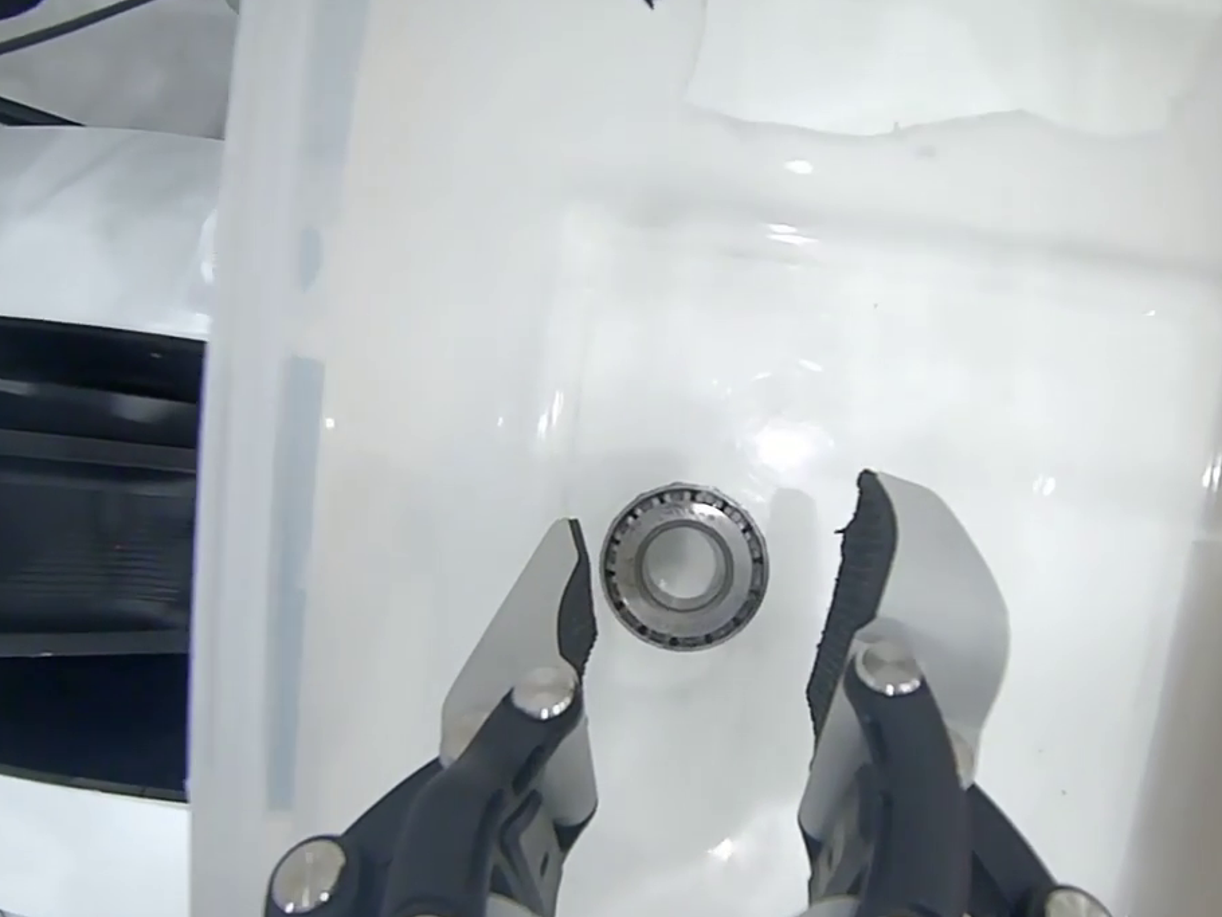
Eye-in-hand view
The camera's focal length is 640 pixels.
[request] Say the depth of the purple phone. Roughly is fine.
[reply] not visible
[request] Determine the physical width of the small steel bearing. Roughly is fine.
[reply] 4cm
